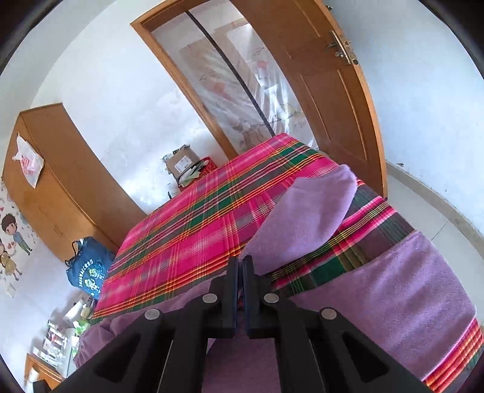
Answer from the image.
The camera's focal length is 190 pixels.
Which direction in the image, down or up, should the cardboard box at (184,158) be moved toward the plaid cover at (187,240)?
down
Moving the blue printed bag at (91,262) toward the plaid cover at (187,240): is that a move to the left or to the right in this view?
right
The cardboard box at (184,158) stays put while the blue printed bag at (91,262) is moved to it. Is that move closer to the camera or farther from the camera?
farther
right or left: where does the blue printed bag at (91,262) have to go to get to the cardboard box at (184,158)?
right
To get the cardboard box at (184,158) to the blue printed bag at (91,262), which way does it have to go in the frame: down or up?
down
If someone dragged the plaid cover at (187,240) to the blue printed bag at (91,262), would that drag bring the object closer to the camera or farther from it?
farther
